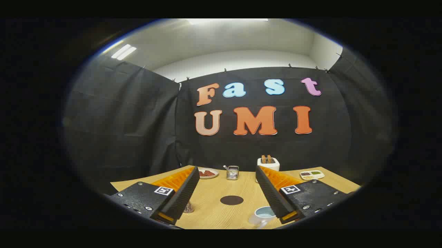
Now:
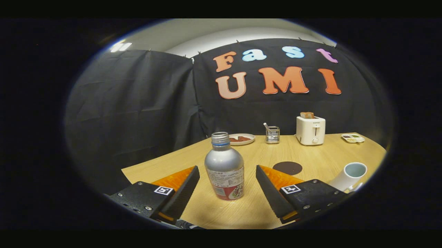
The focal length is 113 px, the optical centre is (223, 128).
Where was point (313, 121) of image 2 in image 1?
[269, 167]
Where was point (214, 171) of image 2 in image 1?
hidden
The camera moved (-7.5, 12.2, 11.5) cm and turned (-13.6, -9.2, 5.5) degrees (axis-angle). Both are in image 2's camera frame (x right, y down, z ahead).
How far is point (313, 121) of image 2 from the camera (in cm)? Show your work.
Match in image 1: (269, 167)
Lens distortion: too large to triangulate
Depth by eye ≈ 40.8 cm
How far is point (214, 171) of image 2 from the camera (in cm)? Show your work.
Match in image 1: hidden, so can't triangulate
Depth by eye ≈ 18.7 cm
